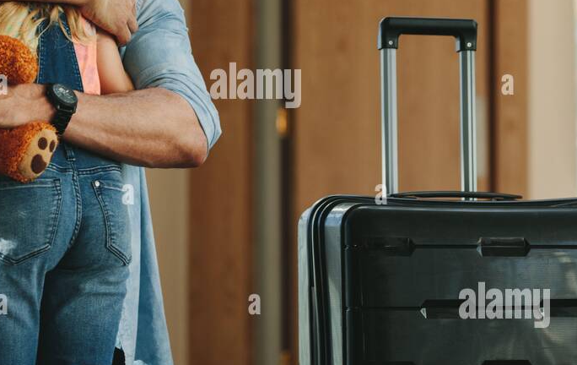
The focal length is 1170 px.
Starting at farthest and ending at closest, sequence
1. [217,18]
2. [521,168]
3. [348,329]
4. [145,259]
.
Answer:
[521,168] > [217,18] > [145,259] > [348,329]

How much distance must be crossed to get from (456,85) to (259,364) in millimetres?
1096

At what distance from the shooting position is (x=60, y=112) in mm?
1846

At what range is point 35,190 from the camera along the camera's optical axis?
183 cm

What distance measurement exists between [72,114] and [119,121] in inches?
3.6

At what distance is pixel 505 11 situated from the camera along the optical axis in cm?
388

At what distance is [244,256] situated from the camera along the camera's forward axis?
3369mm

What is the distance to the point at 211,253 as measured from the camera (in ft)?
11.0

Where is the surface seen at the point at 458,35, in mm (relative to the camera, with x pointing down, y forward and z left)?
(-235, 1876, -272)

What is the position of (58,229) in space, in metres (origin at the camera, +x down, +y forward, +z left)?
(0.07, 1.83, 0.36)

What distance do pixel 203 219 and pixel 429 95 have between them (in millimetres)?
839

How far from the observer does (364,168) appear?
3514 mm

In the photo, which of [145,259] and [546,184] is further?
[546,184]

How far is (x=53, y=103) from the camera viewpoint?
1842 mm

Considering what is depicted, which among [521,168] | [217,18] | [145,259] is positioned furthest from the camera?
[521,168]

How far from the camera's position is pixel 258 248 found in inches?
133

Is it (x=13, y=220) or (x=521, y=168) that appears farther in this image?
(x=521, y=168)

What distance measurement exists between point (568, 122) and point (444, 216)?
269 centimetres

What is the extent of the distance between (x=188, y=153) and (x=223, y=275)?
134 cm

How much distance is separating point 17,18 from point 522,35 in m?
2.41

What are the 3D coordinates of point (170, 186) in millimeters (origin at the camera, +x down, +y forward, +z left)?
(11, 3309, 333)

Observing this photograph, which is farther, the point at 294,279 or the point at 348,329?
the point at 294,279

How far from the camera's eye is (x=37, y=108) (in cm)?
183
